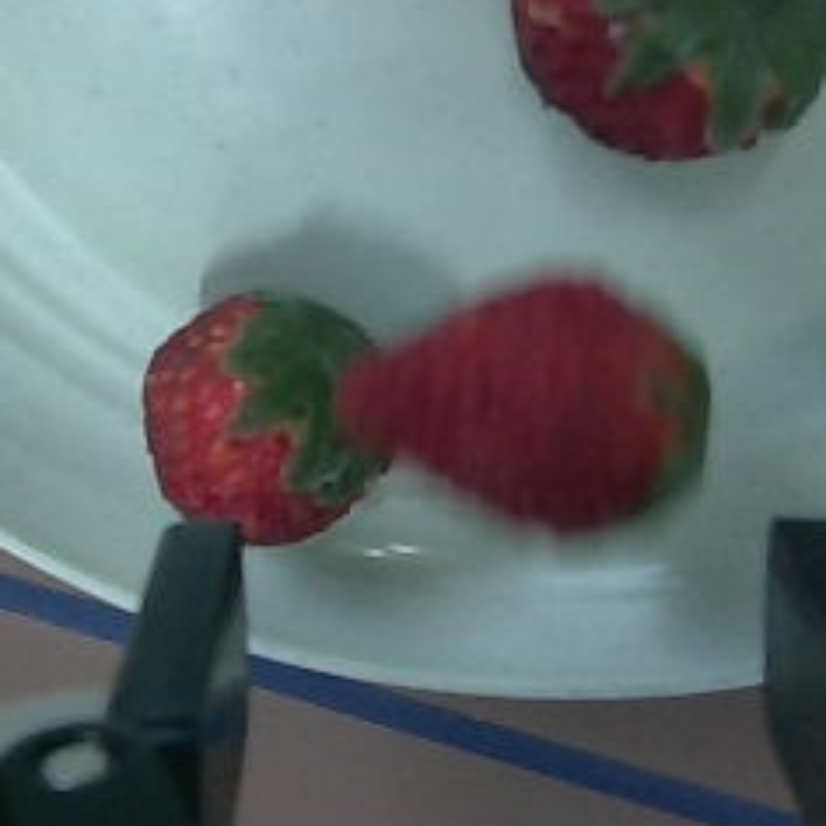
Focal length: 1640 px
will need to grip the sharp strawberry located at (253, 411), how wide is it
I'd estimate 0.9 inches.
Report the depth value at the sharp strawberry located at (253, 411).
I'd say 7.7 inches.
